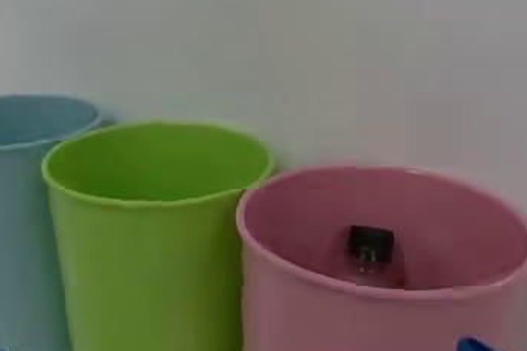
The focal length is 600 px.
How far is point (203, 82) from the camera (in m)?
0.483
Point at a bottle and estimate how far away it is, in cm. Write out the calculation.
Pixel: (362, 254)
Edge pixels: (333, 253), (398, 259)
Apparent span = √((398 - 333)² + (259 - 253)²) = 65 px
Actual span ≈ 4.4 cm
Distance = focal length × actual span / apparent span = 600 × 4.4 / 65 = 40.6 cm
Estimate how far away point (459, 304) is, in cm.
27.2
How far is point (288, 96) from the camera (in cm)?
44.3
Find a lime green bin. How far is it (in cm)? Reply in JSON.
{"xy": [150, 244], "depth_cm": 37.1}
